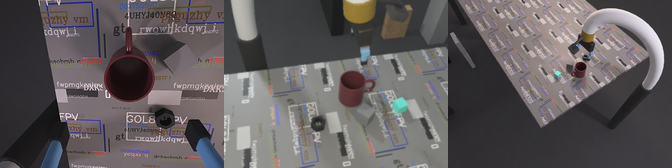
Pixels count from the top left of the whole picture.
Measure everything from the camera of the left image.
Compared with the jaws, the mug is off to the right.
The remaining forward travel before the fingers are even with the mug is 19 centimetres.
